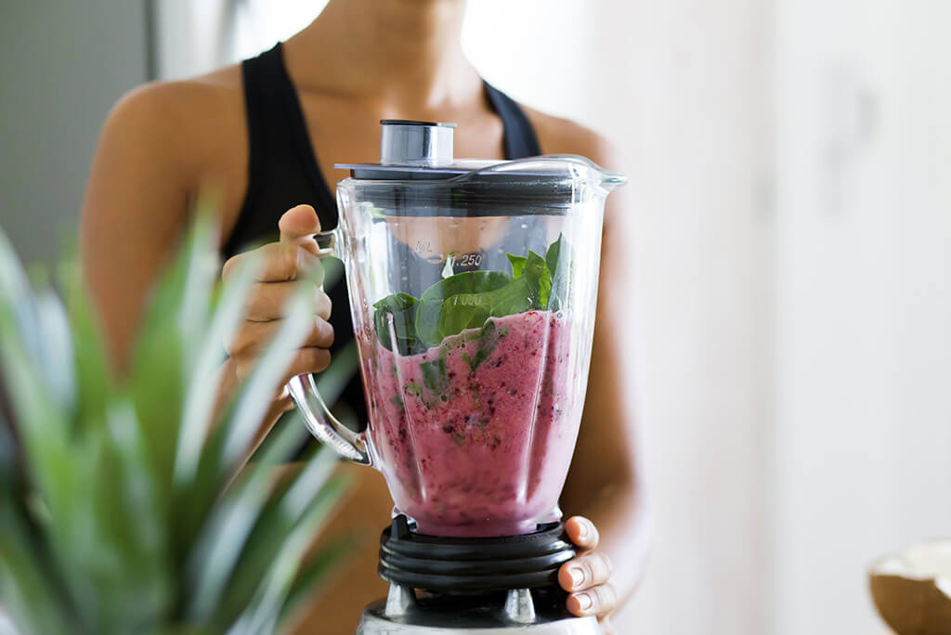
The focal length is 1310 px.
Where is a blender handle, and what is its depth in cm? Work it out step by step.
Position in the image: (316, 401)
Opposite edges: (316, 236), (337, 452)
Span in the image = sqrt((337 - 316)**2 + (452 - 236)**2) = 217 px
Actual span ~ 13.6 cm
Depth = focal length * actual span / span in the image = 1310 * 13.6 / 217 = 82.1 cm
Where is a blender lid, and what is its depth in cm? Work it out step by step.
Position in the image: (466, 179)
Opposite edges: (334, 164), (620, 185)
Span in the image = sqrt((620 - 334)**2 + (185 - 164)**2) = 287 px
Actual span ~ 16.8 cm
Depth = focal length * actual span / span in the image = 1310 * 16.8 / 287 = 76.7 cm
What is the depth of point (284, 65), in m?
1.201
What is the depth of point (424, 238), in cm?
78.1
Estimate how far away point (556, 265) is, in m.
0.792
